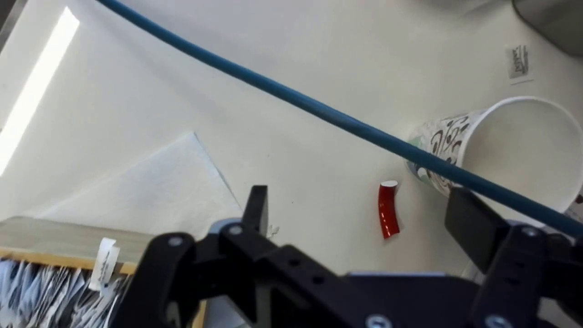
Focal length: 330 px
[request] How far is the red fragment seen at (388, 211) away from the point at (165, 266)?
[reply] I get 25.9 centimeters.
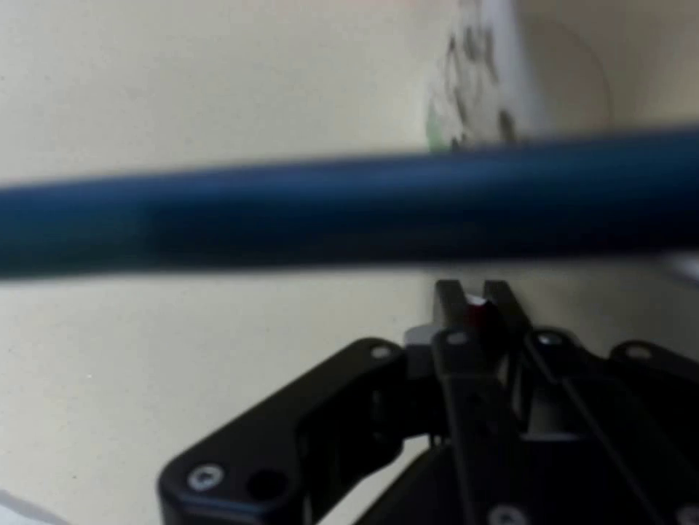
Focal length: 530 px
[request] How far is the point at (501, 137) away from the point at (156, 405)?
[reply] I get 14.2 centimeters.
